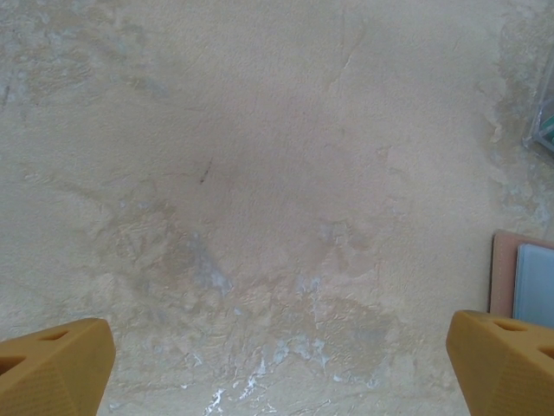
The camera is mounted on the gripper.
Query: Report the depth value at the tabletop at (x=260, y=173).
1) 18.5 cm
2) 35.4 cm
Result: 1)
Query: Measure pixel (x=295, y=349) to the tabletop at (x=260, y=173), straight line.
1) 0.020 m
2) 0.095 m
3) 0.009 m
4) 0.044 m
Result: 2)
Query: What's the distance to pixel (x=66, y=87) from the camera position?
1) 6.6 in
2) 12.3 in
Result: 1)
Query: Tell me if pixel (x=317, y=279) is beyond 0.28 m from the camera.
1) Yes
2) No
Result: 2)
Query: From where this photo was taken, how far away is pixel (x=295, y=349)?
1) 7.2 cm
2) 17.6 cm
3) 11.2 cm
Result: 2)
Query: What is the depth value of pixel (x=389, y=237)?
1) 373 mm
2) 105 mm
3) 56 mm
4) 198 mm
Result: 4)
